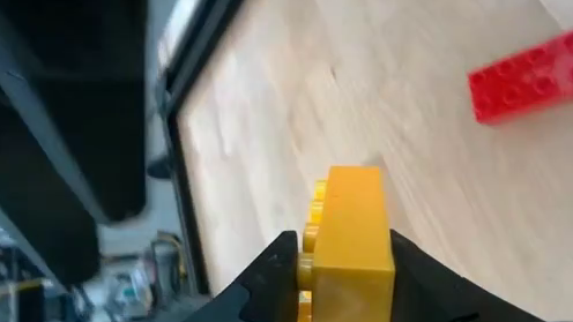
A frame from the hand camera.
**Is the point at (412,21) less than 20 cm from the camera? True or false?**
False

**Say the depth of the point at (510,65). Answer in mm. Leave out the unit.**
198

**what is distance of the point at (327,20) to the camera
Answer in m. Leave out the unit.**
0.353

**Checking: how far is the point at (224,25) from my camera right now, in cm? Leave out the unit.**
50.9

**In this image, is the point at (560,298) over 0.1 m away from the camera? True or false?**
True

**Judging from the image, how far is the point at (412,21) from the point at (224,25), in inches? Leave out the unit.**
11.8

